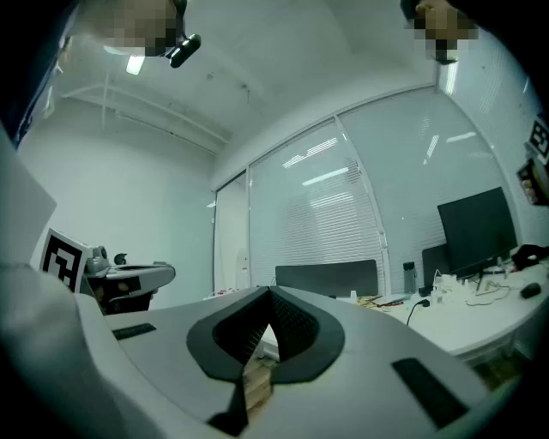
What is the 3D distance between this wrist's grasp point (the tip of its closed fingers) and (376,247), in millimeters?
916

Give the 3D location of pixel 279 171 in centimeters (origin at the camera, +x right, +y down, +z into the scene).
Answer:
(7.5, -55.7, 138.4)

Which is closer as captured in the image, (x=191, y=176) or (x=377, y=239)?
(x=377, y=239)

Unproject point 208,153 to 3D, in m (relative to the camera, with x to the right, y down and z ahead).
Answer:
(-1.331, -1.425, 2.330)

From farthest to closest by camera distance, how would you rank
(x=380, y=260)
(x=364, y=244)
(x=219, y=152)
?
(x=219, y=152), (x=364, y=244), (x=380, y=260)

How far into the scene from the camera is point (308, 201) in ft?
3.591

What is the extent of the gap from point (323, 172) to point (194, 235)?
194.4 cm

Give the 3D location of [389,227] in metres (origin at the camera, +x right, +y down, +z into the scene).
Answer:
(0.745, 0.037, 0.663)

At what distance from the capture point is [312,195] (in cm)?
108.2

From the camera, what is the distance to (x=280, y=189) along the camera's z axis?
1321mm

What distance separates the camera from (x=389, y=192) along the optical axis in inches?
27.11

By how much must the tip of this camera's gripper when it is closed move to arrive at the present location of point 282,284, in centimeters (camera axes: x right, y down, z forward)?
(9.4, 48.2, 93.8)

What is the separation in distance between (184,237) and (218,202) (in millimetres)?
827

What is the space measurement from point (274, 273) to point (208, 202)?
5.595 ft

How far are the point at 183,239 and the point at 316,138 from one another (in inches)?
84.86

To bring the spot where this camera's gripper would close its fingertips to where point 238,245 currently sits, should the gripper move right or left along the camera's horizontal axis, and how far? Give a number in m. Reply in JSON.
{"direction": "left", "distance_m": 0.454}

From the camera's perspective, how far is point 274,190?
136.5 centimetres

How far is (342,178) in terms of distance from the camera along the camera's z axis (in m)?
0.934

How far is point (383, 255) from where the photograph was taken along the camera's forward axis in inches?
25.82

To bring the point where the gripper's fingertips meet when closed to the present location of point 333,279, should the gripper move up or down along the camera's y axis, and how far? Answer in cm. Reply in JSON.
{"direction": "down", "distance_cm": 34.8}

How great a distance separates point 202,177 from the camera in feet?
7.009

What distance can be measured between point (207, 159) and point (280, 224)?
2156mm

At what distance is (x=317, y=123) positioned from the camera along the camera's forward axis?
1.118 metres

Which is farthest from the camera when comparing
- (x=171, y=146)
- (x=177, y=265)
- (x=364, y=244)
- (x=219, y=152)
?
(x=219, y=152)

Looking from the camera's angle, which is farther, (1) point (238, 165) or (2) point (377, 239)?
(1) point (238, 165)

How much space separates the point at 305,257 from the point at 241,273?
3.112 feet

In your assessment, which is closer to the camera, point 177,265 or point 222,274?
point 177,265
